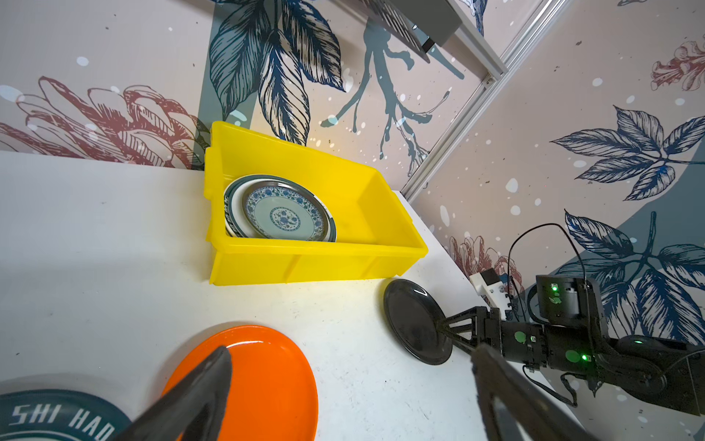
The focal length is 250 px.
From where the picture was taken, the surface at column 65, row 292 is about 9.7 in away.
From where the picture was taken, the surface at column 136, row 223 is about 12.8 in away.
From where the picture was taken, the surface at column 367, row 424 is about 12.0 in away.
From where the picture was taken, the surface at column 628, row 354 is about 11.7 in away.
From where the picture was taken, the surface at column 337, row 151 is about 24.4 in away.
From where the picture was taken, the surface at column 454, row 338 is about 16.3 in away.
